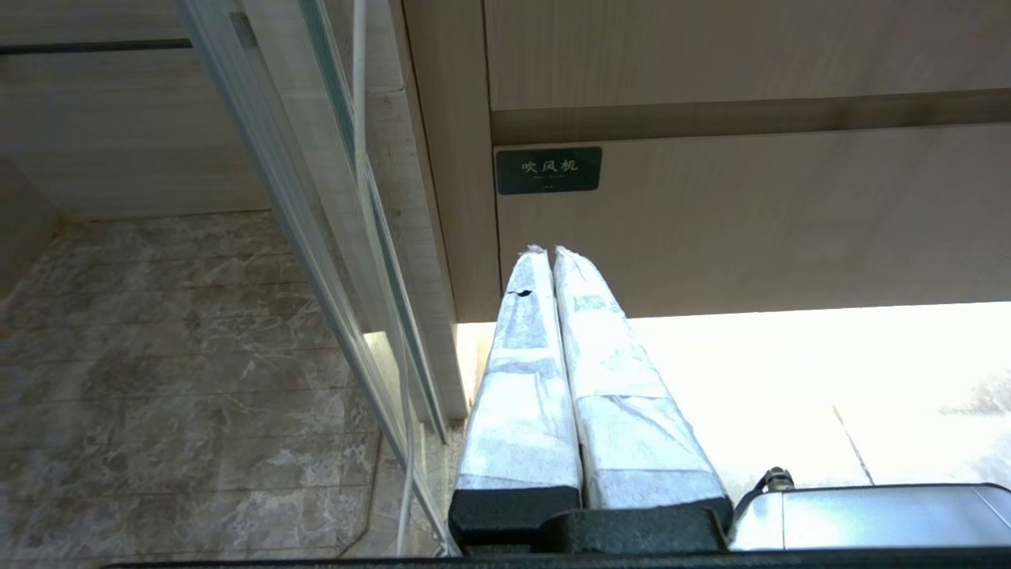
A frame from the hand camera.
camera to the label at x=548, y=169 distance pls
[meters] 0.491 m
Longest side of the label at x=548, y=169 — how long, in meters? 0.101 m
